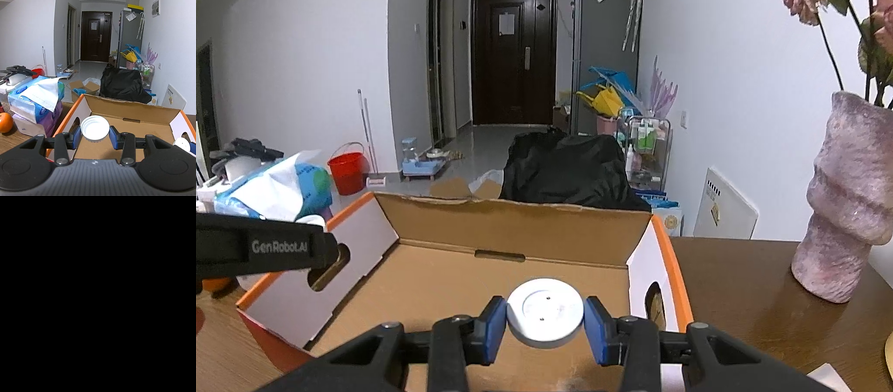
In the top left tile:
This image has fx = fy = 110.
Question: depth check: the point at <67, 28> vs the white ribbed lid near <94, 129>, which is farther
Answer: point at <67, 28>

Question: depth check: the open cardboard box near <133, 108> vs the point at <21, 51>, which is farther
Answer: point at <21, 51>

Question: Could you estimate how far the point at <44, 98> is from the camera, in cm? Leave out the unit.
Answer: 24.2

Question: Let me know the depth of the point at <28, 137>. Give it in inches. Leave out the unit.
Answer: 10.0

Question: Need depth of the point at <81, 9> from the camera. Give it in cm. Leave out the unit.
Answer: 337.2

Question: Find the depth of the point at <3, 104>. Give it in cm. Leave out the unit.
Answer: 28.2

